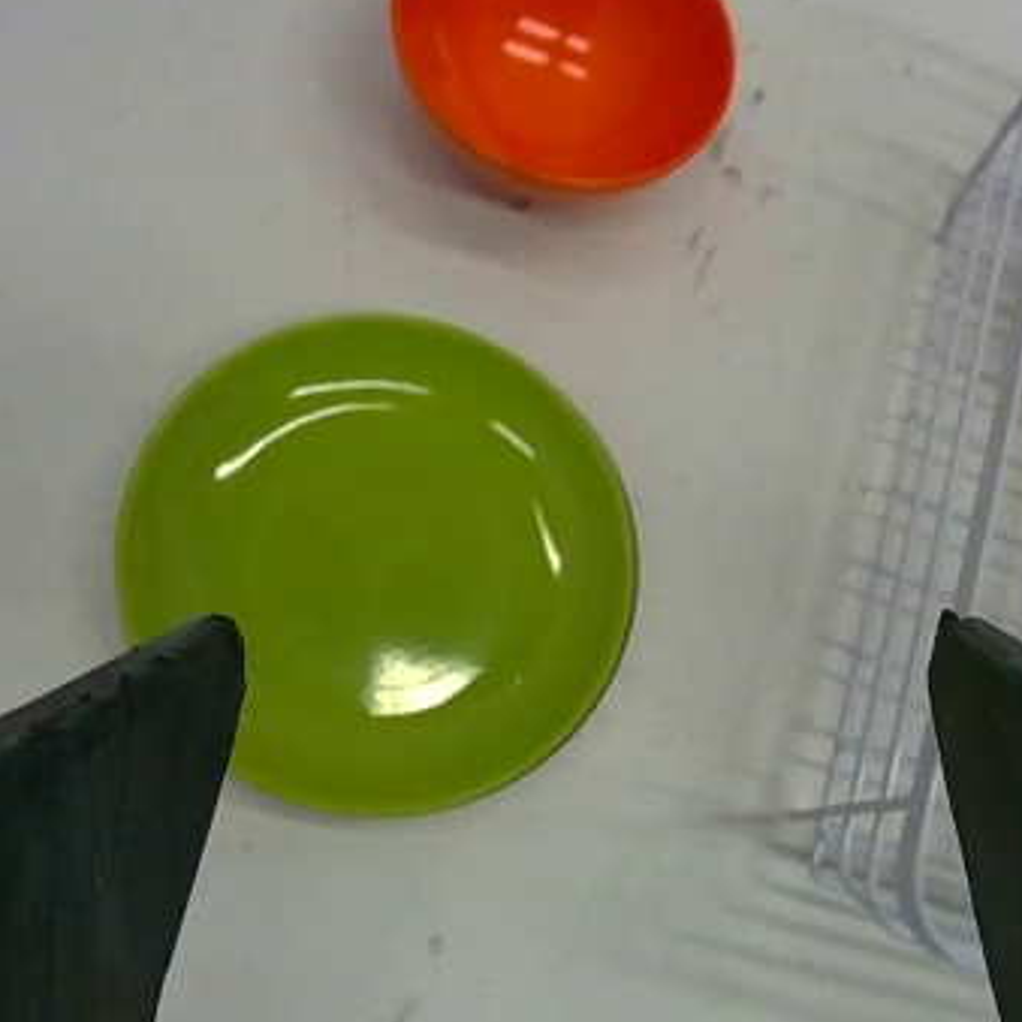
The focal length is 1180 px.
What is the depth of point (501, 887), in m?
0.35
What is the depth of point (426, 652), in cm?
35.9
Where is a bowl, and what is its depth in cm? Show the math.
Location: (565, 37)
Edges: (393, 36), (731, 36)
Span in the image = 731 - 393 = 338 px
Actual span ≈ 11.1 cm
Distance from the camera = focal length · actual span / span in the image = 1180 · 11.1 / 338 = 38.8 cm
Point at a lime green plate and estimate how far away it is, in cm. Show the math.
Location: (369, 489)
Edges: (229, 359), (538, 764)
Span in the image = √((538 - 229)² + (764 - 359)²) = 509 px
Actual span ≈ 15.2 cm
Distance from the camera = focal length · actual span / span in the image = 1180 · 15.2 / 509 = 35.2 cm
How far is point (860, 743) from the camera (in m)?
0.40
